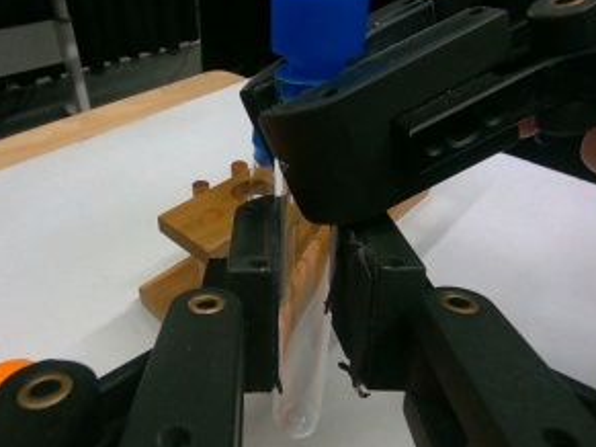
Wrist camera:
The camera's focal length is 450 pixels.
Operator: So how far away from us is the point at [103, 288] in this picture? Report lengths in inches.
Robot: approximately 10.8 inches
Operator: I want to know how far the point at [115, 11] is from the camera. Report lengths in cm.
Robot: approximately 210.4 centimetres
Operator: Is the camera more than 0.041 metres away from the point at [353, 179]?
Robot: yes
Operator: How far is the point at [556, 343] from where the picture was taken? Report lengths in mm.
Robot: approximately 272 millimetres
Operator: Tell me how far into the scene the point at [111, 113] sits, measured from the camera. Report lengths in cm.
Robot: approximately 50.9 centimetres
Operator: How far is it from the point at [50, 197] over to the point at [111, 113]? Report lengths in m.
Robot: approximately 0.200 metres
